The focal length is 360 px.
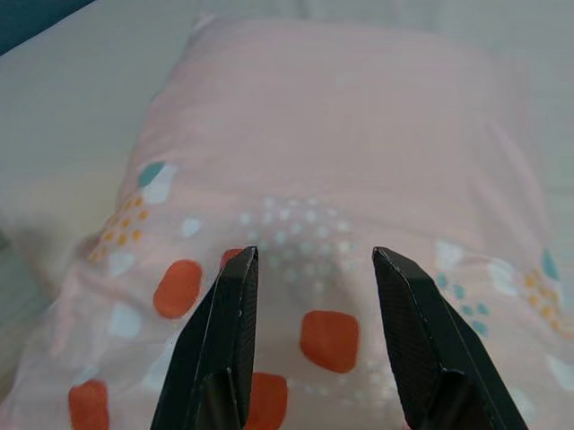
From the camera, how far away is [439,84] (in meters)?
0.271

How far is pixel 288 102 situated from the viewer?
0.817 feet

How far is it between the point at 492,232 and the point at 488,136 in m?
0.085

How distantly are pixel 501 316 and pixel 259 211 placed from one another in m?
0.121

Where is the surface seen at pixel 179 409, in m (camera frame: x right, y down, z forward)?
(-0.019, 0.034, 0.063)

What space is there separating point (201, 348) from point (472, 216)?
17.0cm

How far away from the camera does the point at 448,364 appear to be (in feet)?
0.229

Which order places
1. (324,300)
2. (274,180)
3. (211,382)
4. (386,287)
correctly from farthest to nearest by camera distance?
(274,180)
(324,300)
(386,287)
(211,382)

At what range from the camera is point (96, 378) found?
0.152 meters

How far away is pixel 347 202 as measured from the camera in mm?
193

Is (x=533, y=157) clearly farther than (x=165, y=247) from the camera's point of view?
Yes

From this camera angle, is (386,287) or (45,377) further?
(45,377)

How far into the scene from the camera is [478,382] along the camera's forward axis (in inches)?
2.64

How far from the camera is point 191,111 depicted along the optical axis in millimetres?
252

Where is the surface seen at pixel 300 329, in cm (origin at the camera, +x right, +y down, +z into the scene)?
(0.5, 5.0, 15.2)

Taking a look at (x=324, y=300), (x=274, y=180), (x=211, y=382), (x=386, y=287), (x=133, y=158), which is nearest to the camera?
(x=211, y=382)

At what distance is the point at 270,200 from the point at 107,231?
0.095m

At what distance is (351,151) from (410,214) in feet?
0.177

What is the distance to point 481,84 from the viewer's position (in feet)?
0.919

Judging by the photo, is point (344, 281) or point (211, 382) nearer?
point (211, 382)

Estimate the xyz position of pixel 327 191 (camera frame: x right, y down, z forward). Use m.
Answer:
(0.021, -0.011, 0.198)

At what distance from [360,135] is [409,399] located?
0.564 feet

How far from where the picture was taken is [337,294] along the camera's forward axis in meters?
0.159
